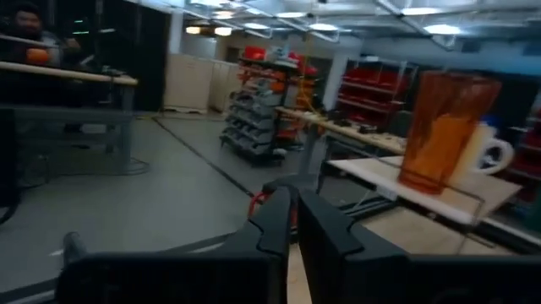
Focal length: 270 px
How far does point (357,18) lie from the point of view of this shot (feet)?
15.8
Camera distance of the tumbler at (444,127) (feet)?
1.2
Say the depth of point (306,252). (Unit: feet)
0.3
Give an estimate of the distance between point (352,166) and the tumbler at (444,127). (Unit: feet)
0.5
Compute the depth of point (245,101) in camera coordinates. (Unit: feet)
13.1
